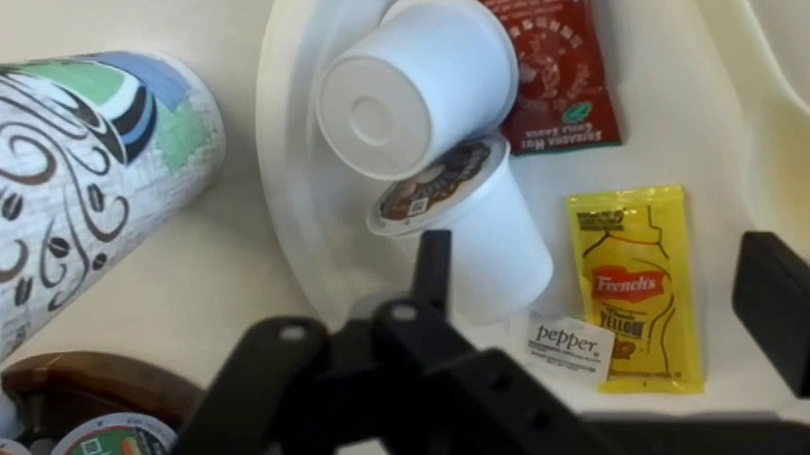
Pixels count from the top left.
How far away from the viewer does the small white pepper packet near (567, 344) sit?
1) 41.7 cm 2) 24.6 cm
2) 24.6 cm
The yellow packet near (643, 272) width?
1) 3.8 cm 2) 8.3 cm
1) 3.8 cm
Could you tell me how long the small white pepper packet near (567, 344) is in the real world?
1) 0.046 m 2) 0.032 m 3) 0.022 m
2) 0.032 m
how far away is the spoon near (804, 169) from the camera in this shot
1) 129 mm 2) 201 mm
2) 201 mm
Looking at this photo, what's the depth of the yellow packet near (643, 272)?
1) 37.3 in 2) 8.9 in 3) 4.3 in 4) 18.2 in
2) 8.9 in
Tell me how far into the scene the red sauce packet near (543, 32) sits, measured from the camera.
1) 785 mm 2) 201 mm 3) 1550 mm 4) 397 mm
2) 201 mm
